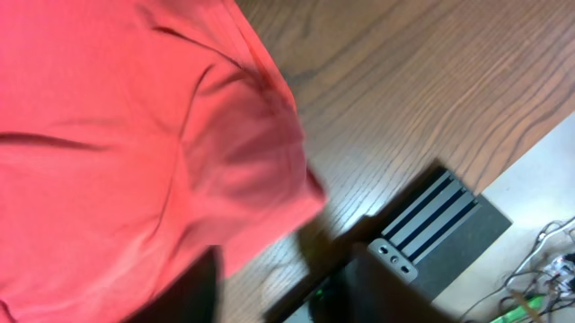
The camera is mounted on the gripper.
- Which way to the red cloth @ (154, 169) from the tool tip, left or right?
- left
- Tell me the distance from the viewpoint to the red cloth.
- about 0.342 m
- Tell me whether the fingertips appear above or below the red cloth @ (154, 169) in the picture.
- below
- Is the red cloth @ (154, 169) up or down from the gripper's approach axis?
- down
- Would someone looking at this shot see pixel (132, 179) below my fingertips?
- no
